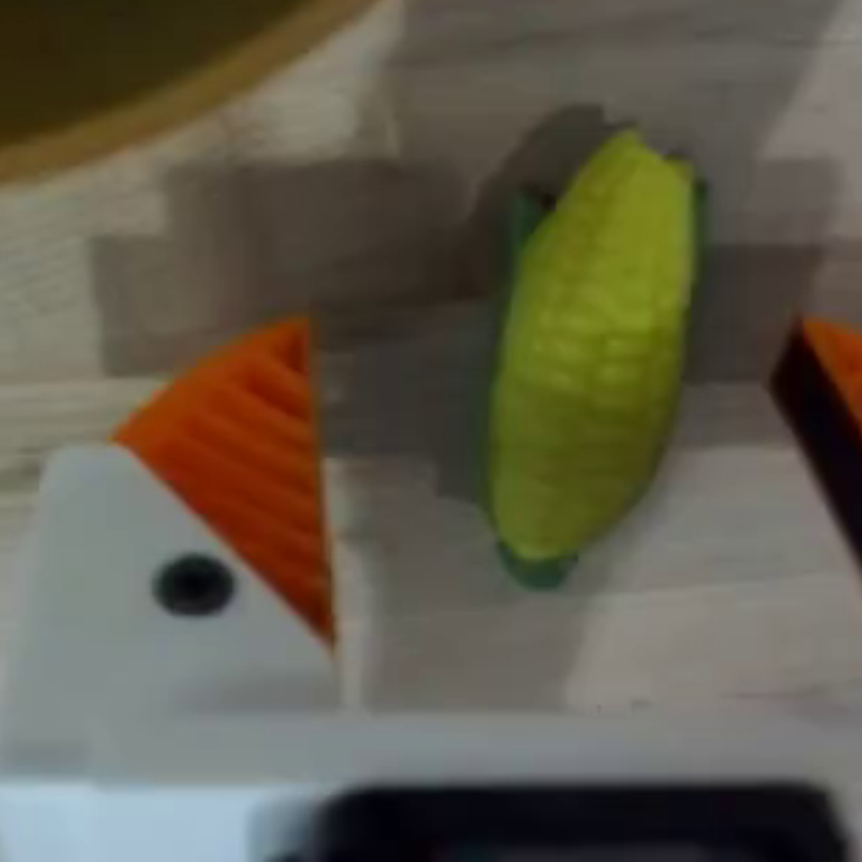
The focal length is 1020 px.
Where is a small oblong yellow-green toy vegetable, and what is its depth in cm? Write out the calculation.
Location: (591, 352)
Edge pixels: (498, 343), (681, 374)
Span in the image = sqrt((681 - 498)^2 + (374 - 343)^2) = 186 px
Actual span ≈ 3.1 cm
Distance from the camera = focal length * actual span / span in the image = 1020 * 3.1 / 186 = 17.0 cm
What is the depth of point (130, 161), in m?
0.181
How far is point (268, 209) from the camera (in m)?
0.186
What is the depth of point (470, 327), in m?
0.199
